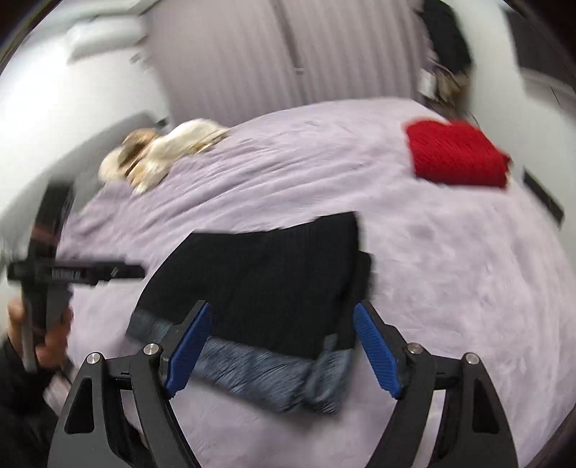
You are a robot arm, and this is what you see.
Let me know the depth of the pants at (x=269, y=278).

about 23.8 centimeters

What's the distance from my viewpoint to the surface at (x=202, y=217)?

about 51.0 centimeters

From where this photo was taken, how far away is the surface at (x=119, y=219)?

about 75.1 centimeters

Range to the surface at (x=424, y=394)?

about 4.7 centimeters

In three-dimensional space, how far apart are the surface at (x=202, y=217) and the pants at (x=269, y=278)?

about 34.1 centimeters

Judge whether the surface at (x=235, y=288) lies more than 10 centimeters away from the camera. Write 1 for yes and 0 for no.

1

